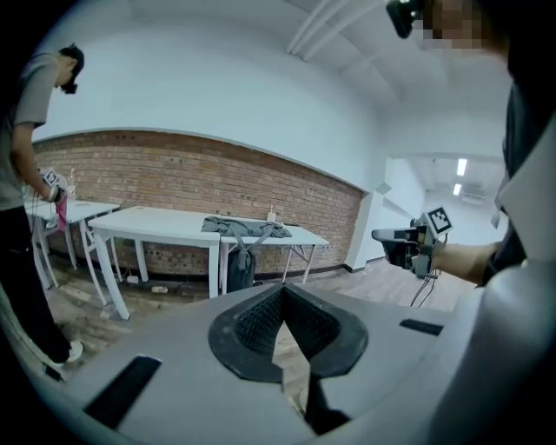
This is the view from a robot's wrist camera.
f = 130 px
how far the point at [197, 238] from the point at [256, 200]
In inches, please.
30.4 in
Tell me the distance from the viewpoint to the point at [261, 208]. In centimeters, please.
132.8 cm
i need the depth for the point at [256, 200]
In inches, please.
50.7 in
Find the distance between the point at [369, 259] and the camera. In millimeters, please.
2578 mm
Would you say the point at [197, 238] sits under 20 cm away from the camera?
no
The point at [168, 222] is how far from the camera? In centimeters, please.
65.5 cm
